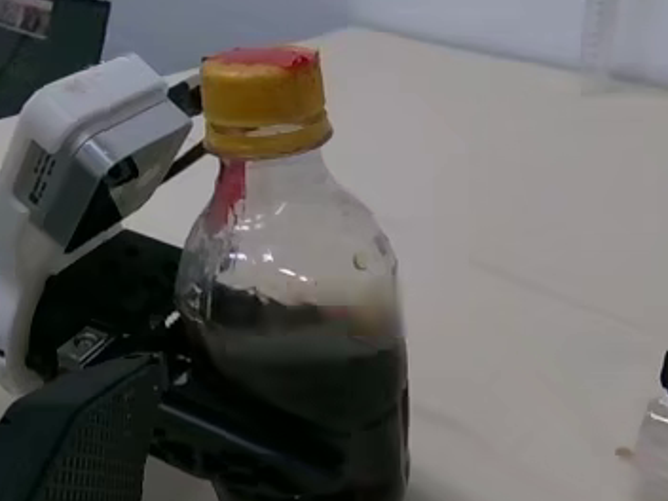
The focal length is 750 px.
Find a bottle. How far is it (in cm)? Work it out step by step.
Pixel: (285, 296)
Edge pixels: (183, 319), (398, 295)
Apparent span = √((398 − 183)² + (319 − 295)²) = 216 px
Physical span ≈ 5.9 cm
Distance from the camera = focal length × physical span / apparent span = 750 × 5.9 / 216 = 20.5 cm
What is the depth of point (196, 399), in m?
0.212
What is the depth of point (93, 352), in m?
0.219
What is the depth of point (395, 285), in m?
0.205
